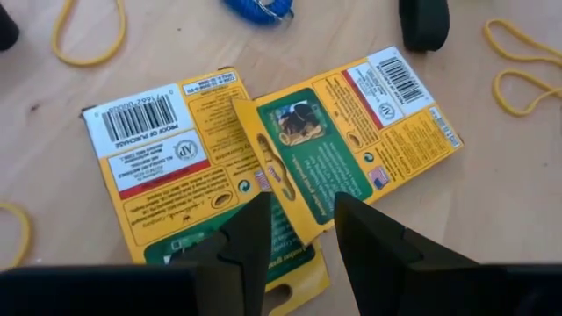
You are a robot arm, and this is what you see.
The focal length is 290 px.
Where does the yellow card pack at pixel [349, 132] sit laterally compared with the fingertips, in cm?
Best guess: 2.5 cm to the right.
on the wrist cam picture how far up or down is the yellow card pack at pixel [349, 132] from where the fingers aim
In cm, please.
Approximately 1.6 cm up.
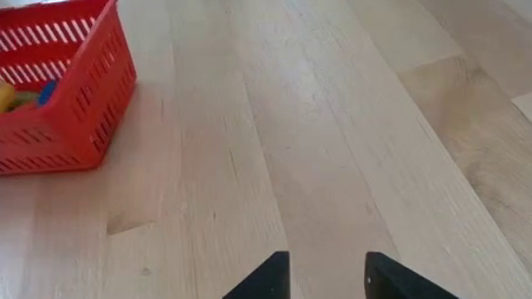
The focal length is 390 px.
Where does the red basket at pixel [39, 44] sit laterally compared with the fingertips, in cm?
Best guess: 18.7 cm to the left.
on the wrist cam picture how far up or down is the red basket at pixel [39, 44] from where the fingers aim
In cm, please.
Approximately 6.7 cm up.
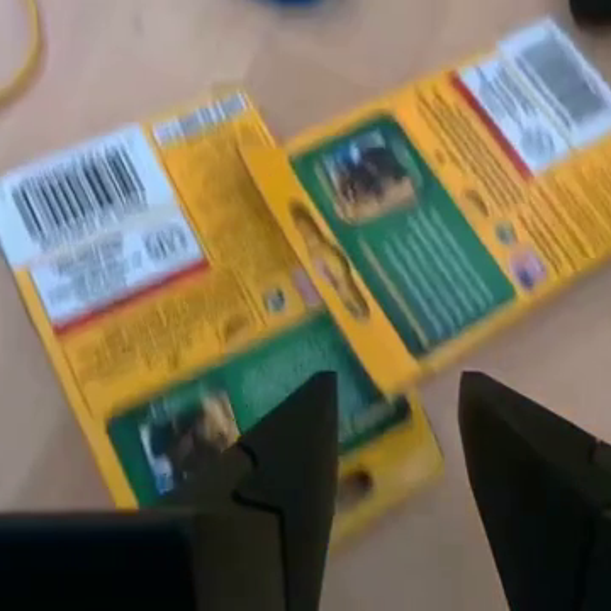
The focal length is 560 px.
Where does the yellow card pack at pixel [189, 330] sit laterally compared with the fingertips, in cm?
Best guess: 4.9 cm to the left.
on the wrist cam picture how far up or down is the yellow card pack at pixel [189, 330] from where the fingers aim
In cm, please.
Approximately 0.4 cm up.
